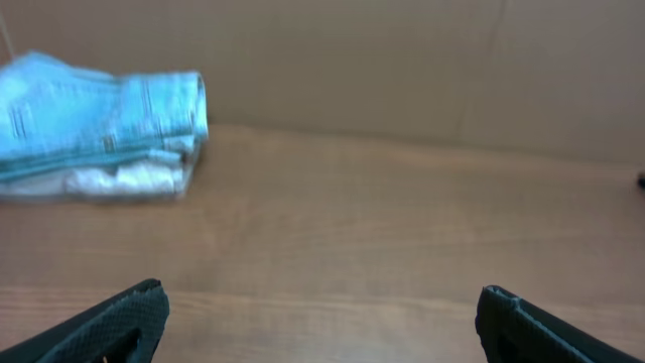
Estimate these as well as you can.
Input: Depth check: which is nearer the camera, pixel x=612, y=273 or pixel x=202, y=307? Tell me briefly.
Output: Pixel x=202, y=307 is closest.
Input: Distance of pixel x=50, y=99 from the lens? Roughly is fine. Tell me briefly.
Output: The camera is 18 inches from pixel x=50, y=99.
Input: Could you estimate how far pixel x=485, y=150 is from the camera? Roughly is fine. Tell me briefly.
Output: About 27 inches from the camera.
Input: Is the camera more than 8 inches away from pixel x=365, y=321?
Output: Yes
Input: Can you tell how far pixel x=125, y=231 is from the camera? Roughly is fine. Tell me briefly.
Output: Maybe 14 inches.
Input: From where this photo was taken, how far away is pixel x=195, y=40? Roughly is fine. Tell me briefly.
Output: Maybe 22 inches.
